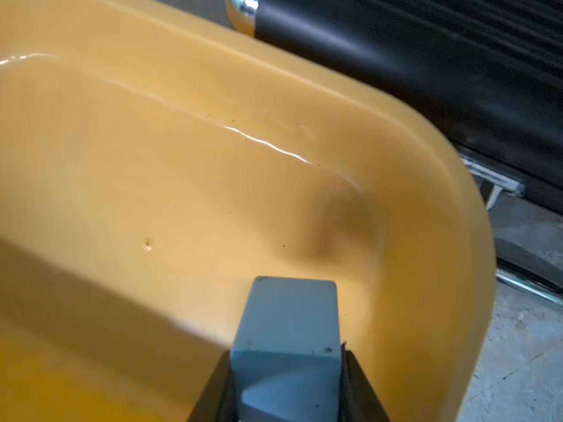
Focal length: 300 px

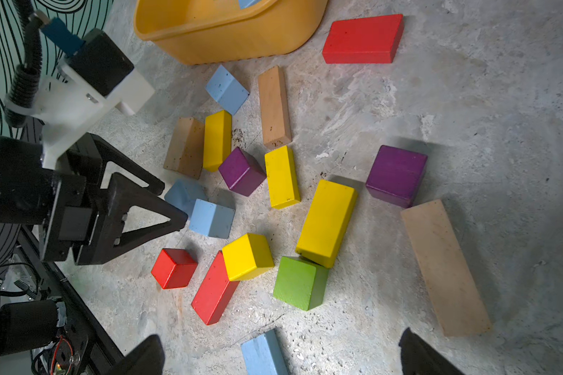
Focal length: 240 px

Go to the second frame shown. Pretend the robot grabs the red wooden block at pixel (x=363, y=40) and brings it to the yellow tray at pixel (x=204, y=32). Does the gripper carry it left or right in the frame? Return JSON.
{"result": "left"}
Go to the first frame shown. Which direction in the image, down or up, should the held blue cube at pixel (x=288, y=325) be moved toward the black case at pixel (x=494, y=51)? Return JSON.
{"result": "up"}
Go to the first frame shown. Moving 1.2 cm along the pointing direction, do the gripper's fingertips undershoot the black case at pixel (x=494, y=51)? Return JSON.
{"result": true}
